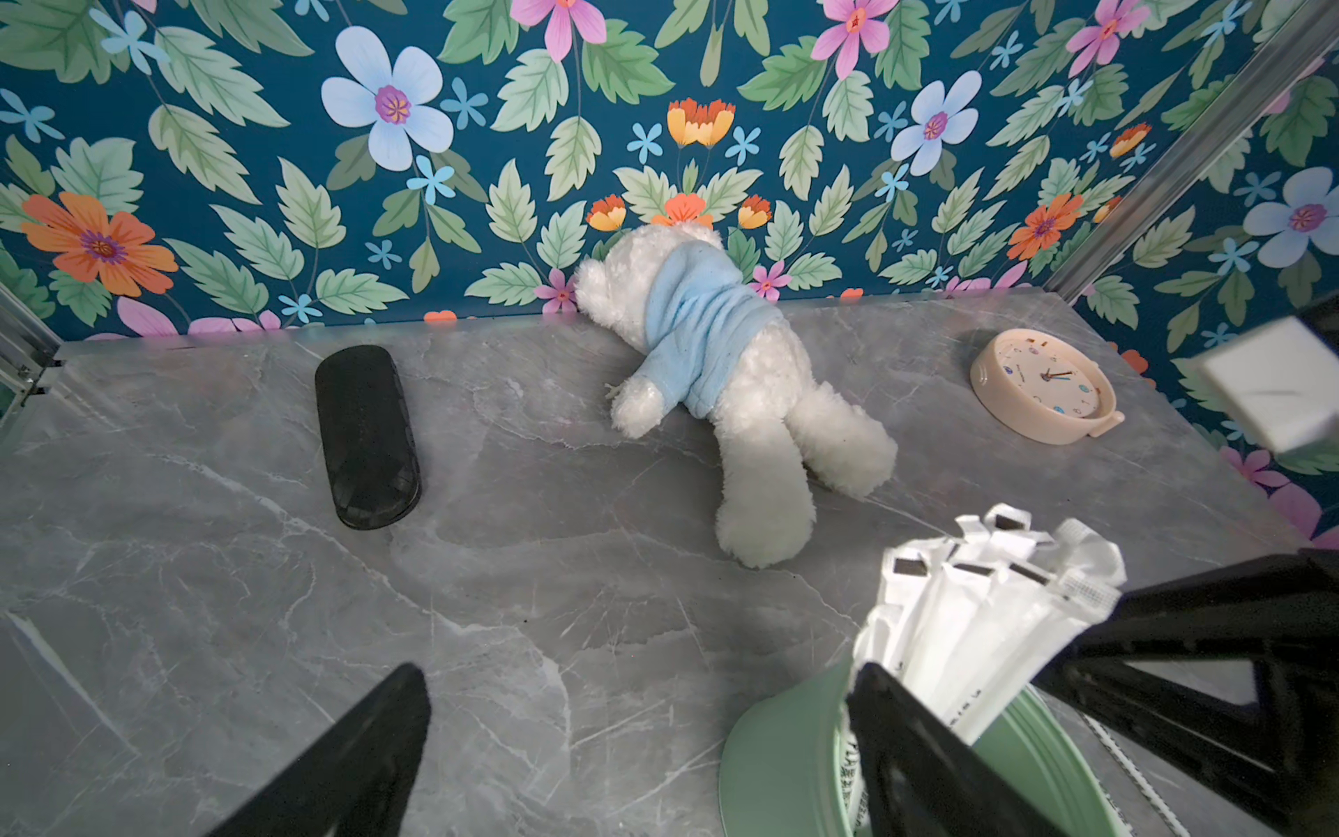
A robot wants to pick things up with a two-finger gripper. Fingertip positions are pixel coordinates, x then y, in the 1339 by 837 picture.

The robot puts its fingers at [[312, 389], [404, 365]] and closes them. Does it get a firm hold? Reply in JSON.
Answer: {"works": false, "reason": "off_balance"}

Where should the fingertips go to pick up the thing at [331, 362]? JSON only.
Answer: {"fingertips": [[316, 456], [426, 424]]}

